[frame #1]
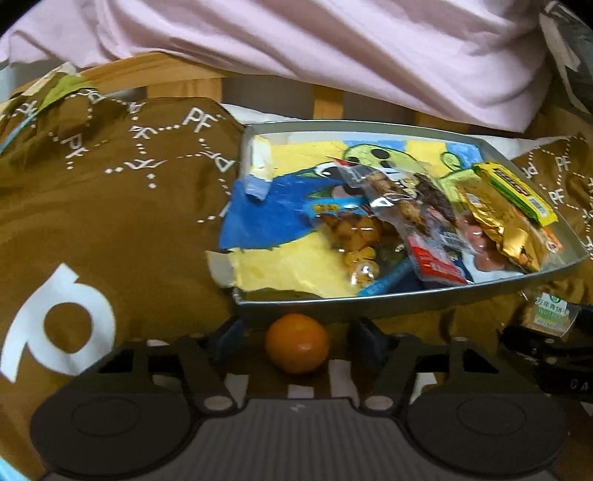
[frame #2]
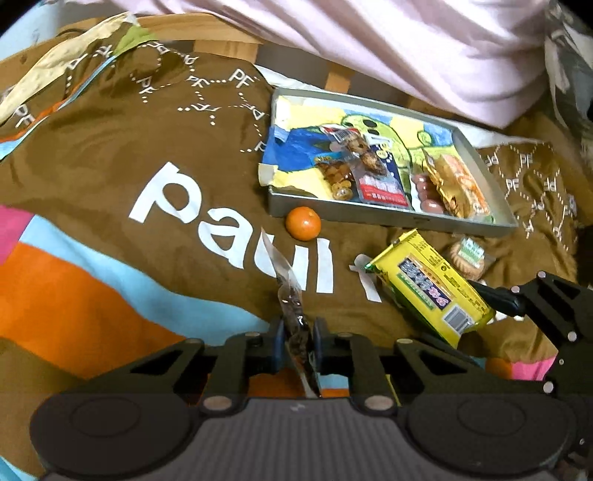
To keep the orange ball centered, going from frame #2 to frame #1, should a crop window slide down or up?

down

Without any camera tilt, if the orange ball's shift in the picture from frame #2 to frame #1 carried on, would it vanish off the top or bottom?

bottom

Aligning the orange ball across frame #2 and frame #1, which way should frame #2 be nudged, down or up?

down

